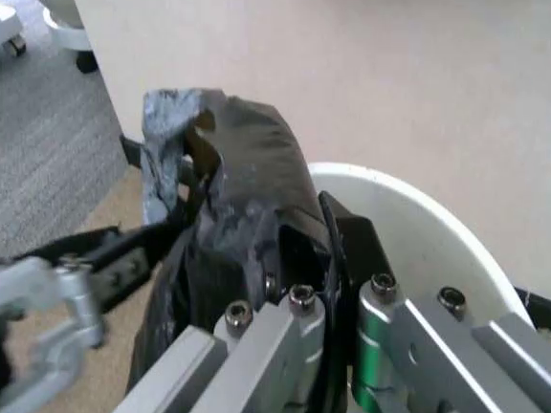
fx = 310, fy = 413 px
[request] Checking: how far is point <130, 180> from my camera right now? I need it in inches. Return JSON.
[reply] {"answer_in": 27}
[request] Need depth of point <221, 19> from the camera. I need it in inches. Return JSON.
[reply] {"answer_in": 17}
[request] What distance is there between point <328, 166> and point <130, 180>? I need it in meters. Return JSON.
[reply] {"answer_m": 0.55}
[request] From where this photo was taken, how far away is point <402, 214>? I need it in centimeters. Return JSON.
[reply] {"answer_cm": 27}
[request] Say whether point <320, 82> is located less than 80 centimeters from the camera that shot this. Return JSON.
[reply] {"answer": true}
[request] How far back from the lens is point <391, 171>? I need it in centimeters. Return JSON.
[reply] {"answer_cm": 43}
